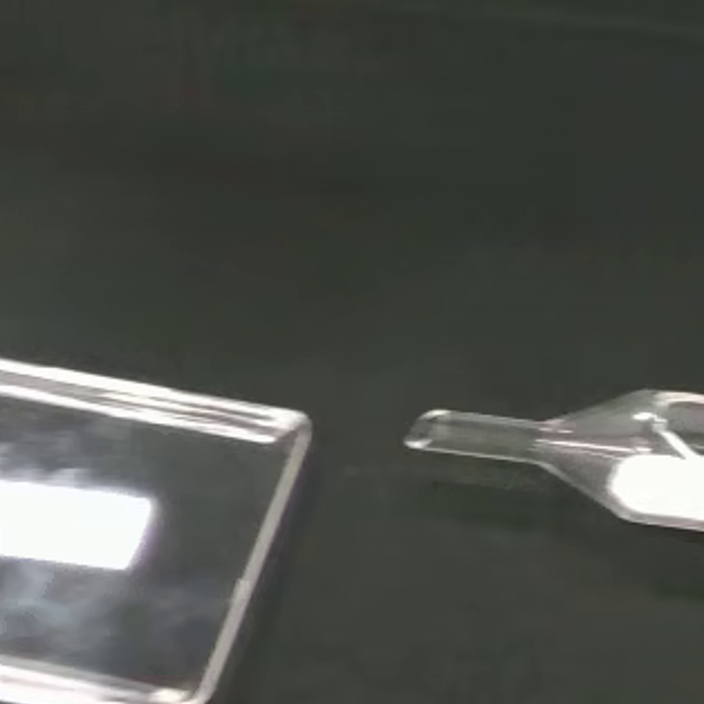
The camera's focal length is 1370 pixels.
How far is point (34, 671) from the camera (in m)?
0.325
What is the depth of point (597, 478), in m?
0.363
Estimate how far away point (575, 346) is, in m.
0.411
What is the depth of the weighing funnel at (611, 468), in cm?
36.3
